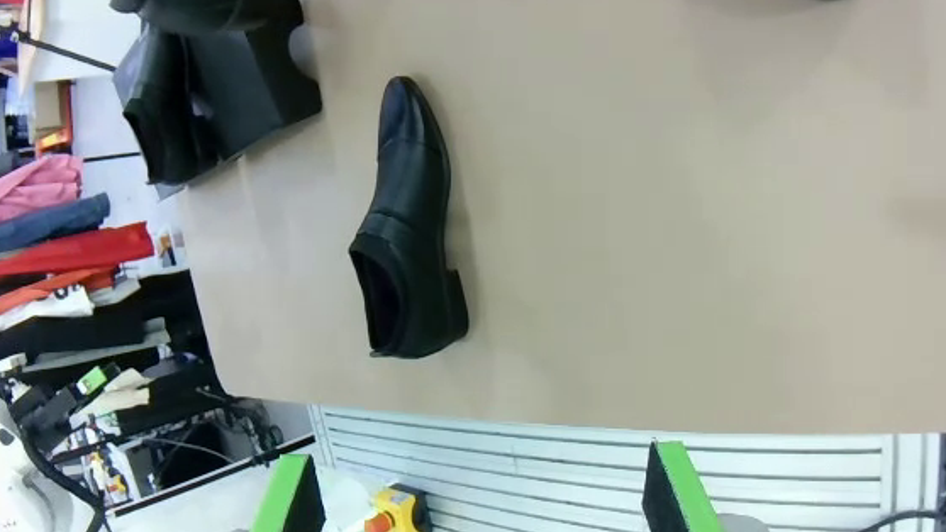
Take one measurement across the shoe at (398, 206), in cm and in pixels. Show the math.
Actual size ≈ 26.6 cm
Edge pixels: (384, 88), (417, 355)
Size in the image = sqrt((417 - 384)^2 + (355 - 88)^2) = 269 px
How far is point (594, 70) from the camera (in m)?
0.46
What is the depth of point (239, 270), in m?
0.94
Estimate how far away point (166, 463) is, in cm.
342.3
